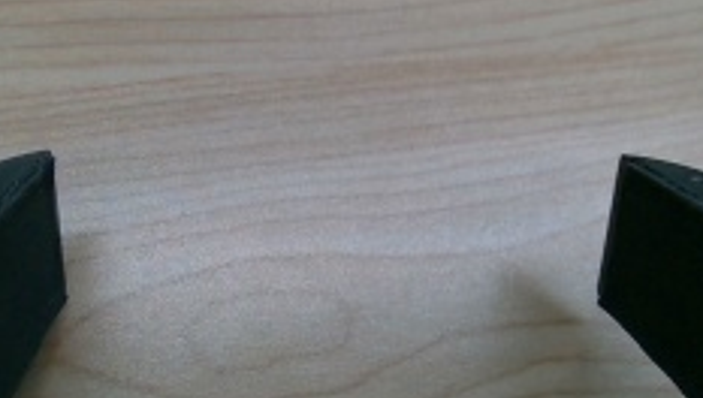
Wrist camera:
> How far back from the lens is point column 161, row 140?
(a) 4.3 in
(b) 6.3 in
a
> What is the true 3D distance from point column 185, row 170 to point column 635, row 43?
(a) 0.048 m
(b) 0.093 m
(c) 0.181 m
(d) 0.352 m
b
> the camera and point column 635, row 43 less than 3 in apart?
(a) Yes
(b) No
b
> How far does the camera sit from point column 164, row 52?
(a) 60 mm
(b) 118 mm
b
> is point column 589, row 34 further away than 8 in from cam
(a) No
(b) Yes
a
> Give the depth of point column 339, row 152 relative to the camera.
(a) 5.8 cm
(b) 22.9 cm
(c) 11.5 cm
c
